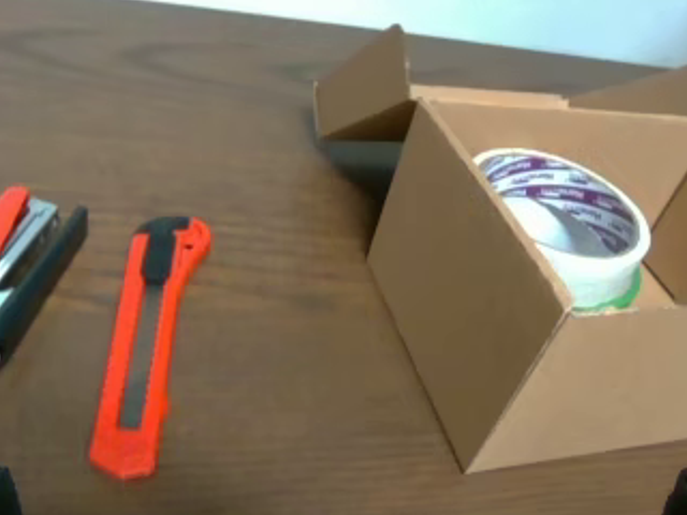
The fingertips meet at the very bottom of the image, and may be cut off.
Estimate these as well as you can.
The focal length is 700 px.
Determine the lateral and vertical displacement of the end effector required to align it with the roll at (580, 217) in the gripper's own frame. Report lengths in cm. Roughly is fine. It's 12 centimetres right and 6 centimetres down in the gripper's frame.
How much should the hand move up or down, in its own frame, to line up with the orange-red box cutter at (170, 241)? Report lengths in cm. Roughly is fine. You'd move 7 centimetres down.
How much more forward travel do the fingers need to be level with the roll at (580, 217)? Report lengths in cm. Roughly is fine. Roughly 25 centimetres ahead of the tips.
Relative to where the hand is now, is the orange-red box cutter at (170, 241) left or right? Left, no doubt.
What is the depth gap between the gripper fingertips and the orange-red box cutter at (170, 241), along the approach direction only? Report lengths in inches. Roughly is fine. Estimated 9 inches.
